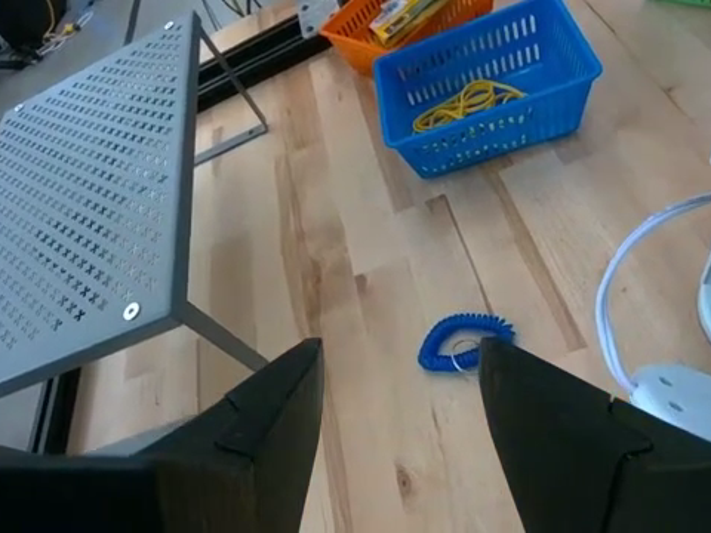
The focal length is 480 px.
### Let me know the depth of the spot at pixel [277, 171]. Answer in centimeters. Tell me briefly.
The spot at pixel [277, 171] sits 47.8 cm from the camera.

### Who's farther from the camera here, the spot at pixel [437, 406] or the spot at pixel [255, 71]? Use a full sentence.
Between the spot at pixel [437, 406] and the spot at pixel [255, 71], the object deeper in the scene is the spot at pixel [255, 71].

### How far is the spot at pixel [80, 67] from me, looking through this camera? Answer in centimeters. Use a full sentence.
The estimated depth of the spot at pixel [80, 67] from the camera is 318.9 cm.

